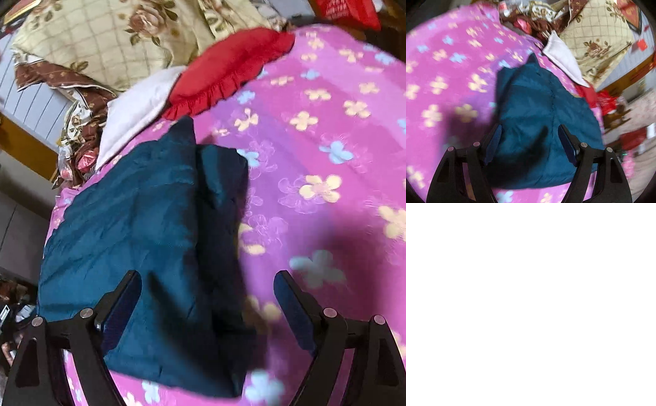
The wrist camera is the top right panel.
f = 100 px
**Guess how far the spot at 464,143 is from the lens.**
About 12.7 cm.

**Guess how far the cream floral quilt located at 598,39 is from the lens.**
About 58.2 cm.

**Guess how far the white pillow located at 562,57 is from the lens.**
About 53.4 cm.

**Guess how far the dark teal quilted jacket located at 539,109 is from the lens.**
About 15.3 cm.

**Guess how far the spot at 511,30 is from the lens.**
About 43.0 cm.

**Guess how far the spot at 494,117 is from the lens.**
About 18.6 cm.

